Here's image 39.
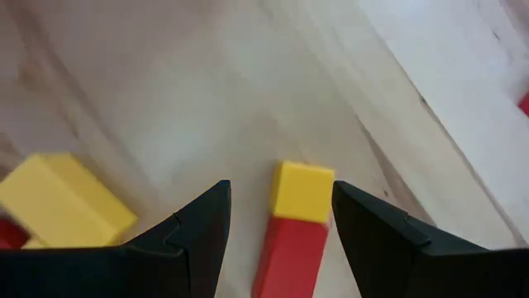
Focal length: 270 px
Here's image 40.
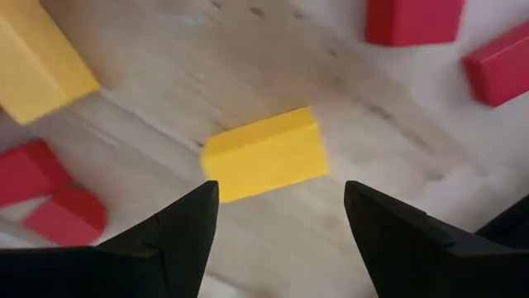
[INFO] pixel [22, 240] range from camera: 20 centimetres
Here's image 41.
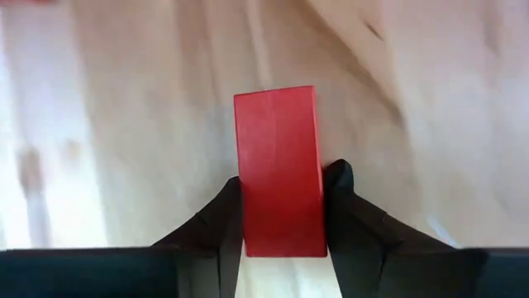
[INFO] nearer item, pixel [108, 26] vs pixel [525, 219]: pixel [525, 219]
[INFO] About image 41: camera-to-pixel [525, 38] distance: 9 centimetres
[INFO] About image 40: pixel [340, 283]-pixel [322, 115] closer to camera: pixel [322, 115]
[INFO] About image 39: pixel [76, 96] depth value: 17 centimetres
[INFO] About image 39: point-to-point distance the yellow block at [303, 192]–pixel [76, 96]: 15 centimetres
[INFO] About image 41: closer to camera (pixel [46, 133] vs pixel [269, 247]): pixel [269, 247]
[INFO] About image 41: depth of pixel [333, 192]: 9 centimetres
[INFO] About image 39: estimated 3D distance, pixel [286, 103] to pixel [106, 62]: 12 centimetres
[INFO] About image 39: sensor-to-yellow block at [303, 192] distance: 15 centimetres
